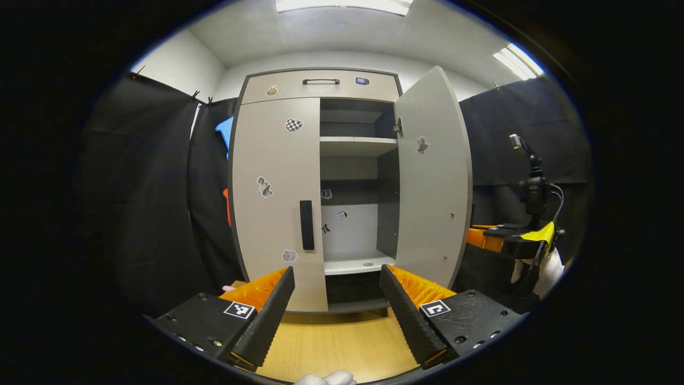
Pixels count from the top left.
Can you tell how far the point at (278, 306) is from the camera (cm)? No need to be exact.
Answer: 9 cm.
How far into the scene is the point at (340, 108), counting from the camera (cm)? No need to be exact.
Answer: 54 cm.
Straight-line distance, the point at (278, 306) to the point at (209, 276) (cm)? No need to be exact.
Answer: 120 cm.
how far is it the point at (324, 274) to the point at (304, 284)
Give it in cm. No need to be exact.
Answer: 8 cm.
Compared with the point at (209, 276), is the point at (324, 274) closer to the camera? True or false?
Answer: True.
I'd like the distance from the camera to the point at (304, 284). Give it in cm. No need to be exact.
Answer: 48 cm.
